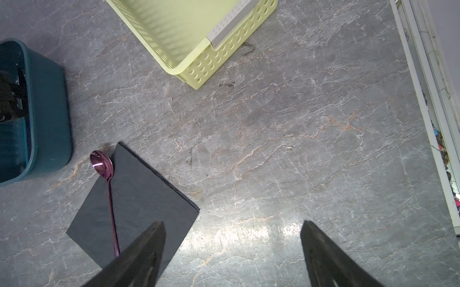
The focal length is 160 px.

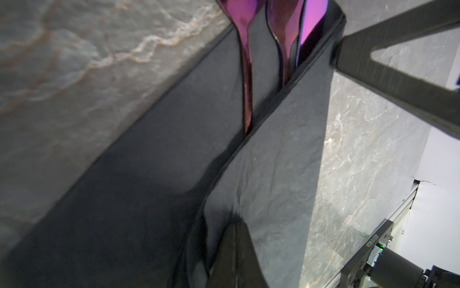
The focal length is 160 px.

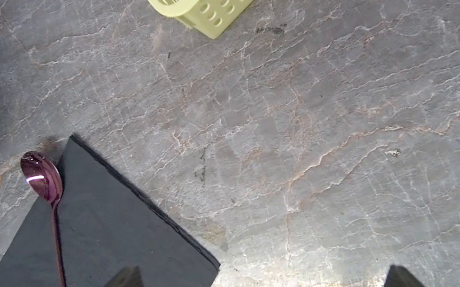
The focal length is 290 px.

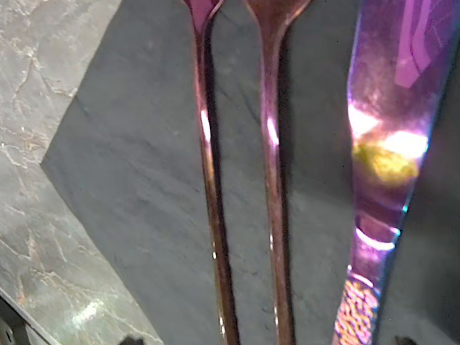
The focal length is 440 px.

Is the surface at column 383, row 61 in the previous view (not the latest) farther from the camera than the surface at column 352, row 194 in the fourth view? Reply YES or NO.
YES.
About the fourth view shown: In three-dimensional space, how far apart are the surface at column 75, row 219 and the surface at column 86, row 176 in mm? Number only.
46
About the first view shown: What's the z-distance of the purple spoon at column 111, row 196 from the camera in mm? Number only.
301
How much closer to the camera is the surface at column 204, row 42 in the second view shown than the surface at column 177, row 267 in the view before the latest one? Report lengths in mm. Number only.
222
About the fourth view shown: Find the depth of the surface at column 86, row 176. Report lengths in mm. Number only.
185
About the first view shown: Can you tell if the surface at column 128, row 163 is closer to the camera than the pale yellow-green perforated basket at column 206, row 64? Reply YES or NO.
NO.
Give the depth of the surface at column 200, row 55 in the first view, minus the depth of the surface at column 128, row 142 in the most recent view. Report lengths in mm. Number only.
49
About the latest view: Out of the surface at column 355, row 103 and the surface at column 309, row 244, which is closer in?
surface at column 355, row 103
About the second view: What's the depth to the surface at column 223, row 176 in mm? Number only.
80
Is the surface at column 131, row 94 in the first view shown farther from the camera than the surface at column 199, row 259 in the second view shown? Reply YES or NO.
YES.
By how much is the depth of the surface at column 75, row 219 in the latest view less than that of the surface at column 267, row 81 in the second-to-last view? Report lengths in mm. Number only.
34
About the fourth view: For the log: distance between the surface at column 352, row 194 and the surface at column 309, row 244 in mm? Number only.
23
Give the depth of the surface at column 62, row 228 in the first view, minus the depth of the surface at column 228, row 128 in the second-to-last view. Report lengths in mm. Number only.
50
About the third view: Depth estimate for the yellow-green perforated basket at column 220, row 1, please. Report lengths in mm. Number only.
222
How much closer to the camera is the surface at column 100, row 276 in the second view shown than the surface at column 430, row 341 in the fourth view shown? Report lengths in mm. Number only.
47
